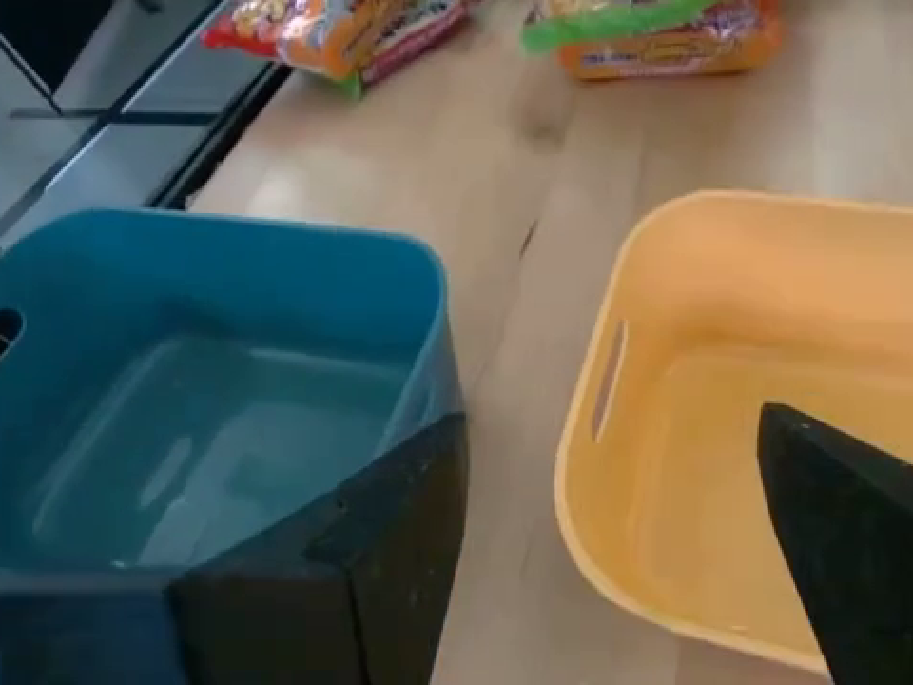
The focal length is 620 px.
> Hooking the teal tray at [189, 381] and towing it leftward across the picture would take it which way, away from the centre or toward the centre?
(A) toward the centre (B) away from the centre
B
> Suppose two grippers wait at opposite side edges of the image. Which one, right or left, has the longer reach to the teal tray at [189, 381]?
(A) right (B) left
A
